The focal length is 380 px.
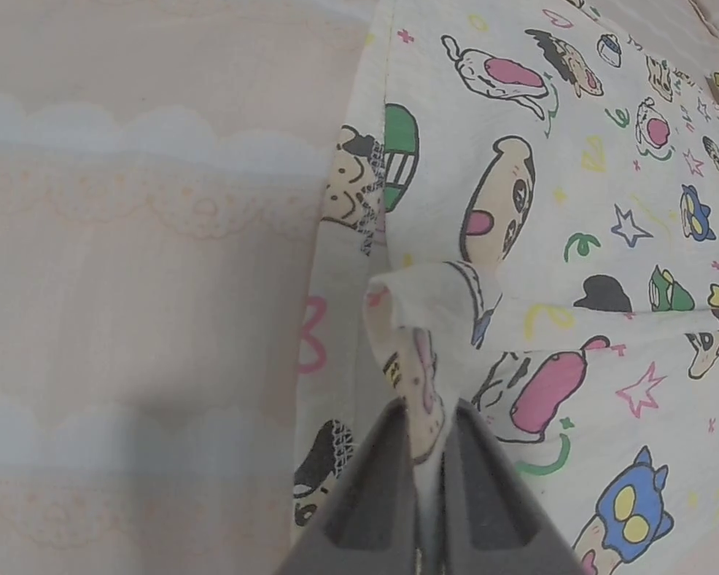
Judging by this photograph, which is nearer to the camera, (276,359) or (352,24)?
(276,359)

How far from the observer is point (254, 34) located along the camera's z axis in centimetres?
11.0

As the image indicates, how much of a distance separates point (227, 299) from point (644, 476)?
146 millimetres

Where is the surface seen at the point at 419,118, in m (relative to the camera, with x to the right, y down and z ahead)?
(0.020, -0.058, 0.120)

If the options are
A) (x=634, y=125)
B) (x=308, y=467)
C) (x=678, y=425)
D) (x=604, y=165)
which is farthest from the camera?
(x=634, y=125)

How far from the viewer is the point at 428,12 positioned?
0.135m

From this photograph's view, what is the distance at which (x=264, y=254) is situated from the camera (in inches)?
3.93

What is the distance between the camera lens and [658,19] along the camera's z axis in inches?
10.56

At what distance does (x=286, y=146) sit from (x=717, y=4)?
2.629 ft

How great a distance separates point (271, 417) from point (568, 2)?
0.284 metres

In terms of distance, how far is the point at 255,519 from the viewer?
0.087m

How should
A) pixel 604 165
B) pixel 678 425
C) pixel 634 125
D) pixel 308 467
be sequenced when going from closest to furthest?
pixel 308 467, pixel 678 425, pixel 604 165, pixel 634 125

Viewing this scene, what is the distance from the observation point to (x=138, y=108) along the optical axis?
9.5 centimetres

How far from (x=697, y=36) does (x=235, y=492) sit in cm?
68.0

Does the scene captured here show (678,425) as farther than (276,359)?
Yes

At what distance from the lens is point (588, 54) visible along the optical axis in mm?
175

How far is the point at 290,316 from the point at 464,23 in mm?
149

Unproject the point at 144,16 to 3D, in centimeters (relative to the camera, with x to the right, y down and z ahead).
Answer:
(-7.7, -8.5, 10.0)

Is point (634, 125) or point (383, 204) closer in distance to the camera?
point (383, 204)

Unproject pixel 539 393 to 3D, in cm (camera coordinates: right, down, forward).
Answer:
(4.9, 3.2, 9.9)

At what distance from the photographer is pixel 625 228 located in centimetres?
14.4

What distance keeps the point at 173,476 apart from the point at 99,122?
0.306 ft

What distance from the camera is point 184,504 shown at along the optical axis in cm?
8.3
